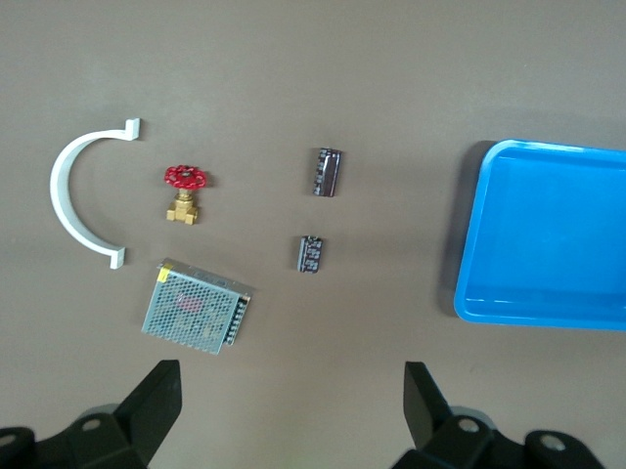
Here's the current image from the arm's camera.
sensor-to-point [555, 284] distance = 58.3 cm
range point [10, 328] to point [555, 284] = 81.5 cm
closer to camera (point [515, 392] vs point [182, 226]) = point [182, 226]
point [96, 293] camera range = 53.9 cm
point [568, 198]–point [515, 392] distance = 33.0 cm
